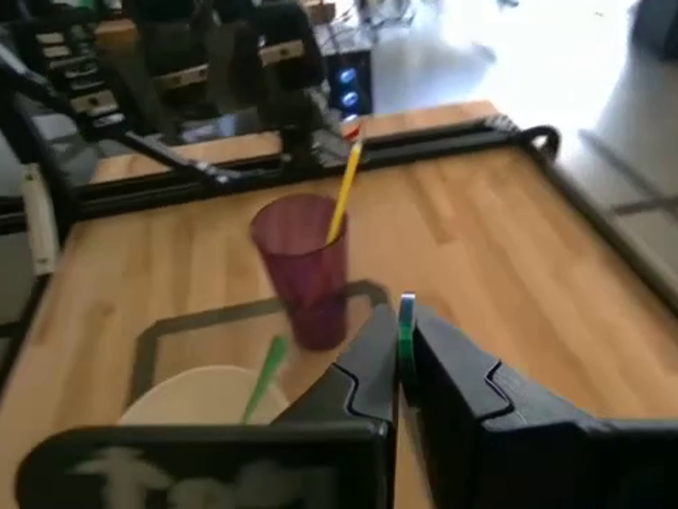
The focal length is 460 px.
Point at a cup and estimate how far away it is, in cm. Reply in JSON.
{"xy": [305, 262], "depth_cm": 39.4}
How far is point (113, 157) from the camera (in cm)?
83.2
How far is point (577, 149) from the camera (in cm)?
225.9
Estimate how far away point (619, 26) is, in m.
3.463
